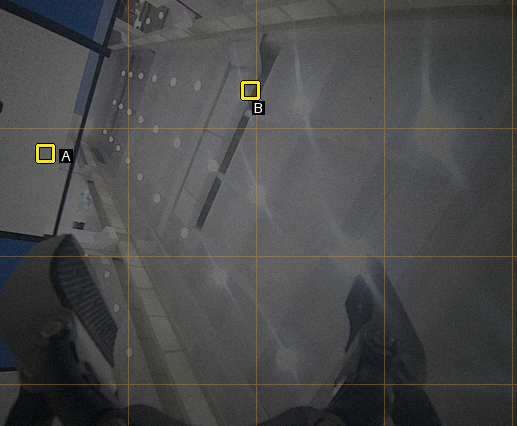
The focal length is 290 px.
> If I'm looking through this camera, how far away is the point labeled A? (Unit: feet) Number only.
6.1
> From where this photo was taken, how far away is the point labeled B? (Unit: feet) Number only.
30.0
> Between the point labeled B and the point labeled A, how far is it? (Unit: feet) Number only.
26.6
